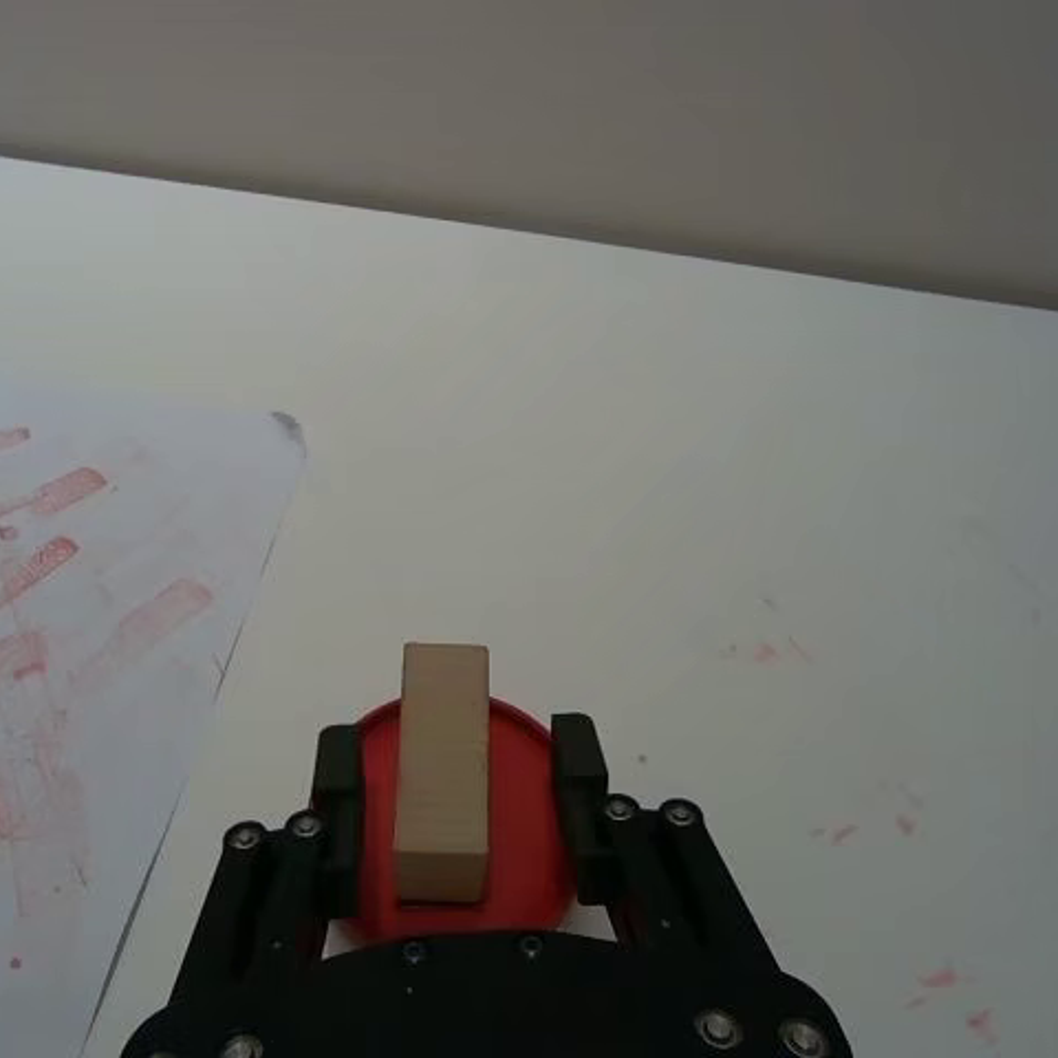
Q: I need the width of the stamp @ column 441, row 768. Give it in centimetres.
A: About 1.6 centimetres.
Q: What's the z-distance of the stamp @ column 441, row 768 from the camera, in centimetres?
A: About 15.8 centimetres.
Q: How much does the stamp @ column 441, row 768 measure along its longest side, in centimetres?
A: About 4.7 centimetres.
